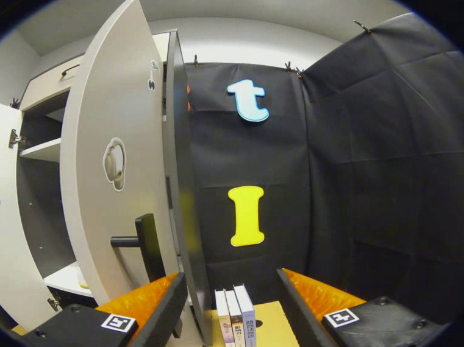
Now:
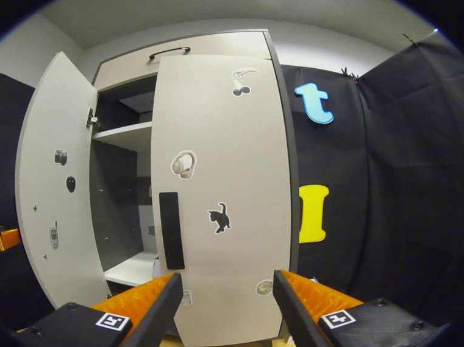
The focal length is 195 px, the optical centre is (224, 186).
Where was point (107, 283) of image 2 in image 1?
[48, 289]
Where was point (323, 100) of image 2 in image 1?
[258, 97]
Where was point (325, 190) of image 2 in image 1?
[260, 191]
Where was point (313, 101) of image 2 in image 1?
[246, 99]
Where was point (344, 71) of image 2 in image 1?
[287, 65]
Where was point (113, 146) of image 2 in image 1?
[40, 161]
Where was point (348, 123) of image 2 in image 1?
[287, 119]
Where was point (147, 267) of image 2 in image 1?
[77, 274]
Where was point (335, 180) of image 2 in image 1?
[271, 180]
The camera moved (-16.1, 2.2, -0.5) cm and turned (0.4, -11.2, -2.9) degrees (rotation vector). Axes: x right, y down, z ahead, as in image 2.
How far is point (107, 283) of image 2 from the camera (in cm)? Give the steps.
In image 1: (48, 289)
Lens distortion: too large to triangulate
Estimated depth ≈ 42.0 cm
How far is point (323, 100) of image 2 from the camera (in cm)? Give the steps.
In image 1: (258, 97)
Lens distortion: too large to triangulate
Estimated depth ≈ 89.9 cm
